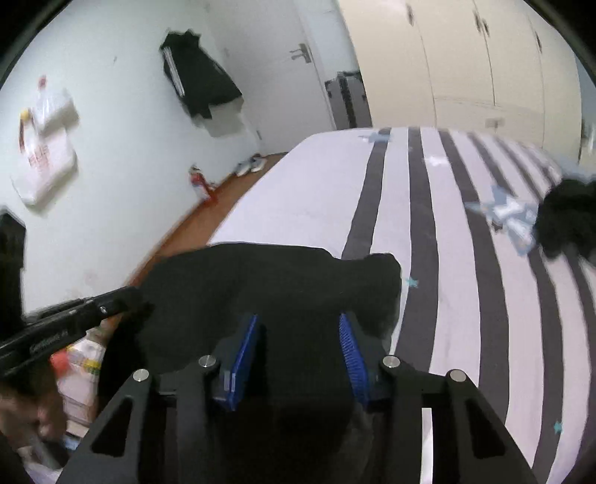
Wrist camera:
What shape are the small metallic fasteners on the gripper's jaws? Round
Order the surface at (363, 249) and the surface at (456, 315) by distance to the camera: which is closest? surface at (456, 315)
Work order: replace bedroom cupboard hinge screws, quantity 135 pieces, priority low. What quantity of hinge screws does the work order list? The work order lists 135 pieces.
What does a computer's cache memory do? It keeps frequently used data close to the processor so it can be reached faster.
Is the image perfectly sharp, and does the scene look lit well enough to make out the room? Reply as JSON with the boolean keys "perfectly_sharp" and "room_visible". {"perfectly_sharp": false, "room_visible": true}
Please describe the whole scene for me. This is a bedroom seen from a gripper-mounted camera, with a dark piece of fabric between the black gripper jaws. Behind it is a bed with a striped cover, and cream cupboards stand beyond the bed. Bags and a dark garment hang on the pale wall to the left, near a door.
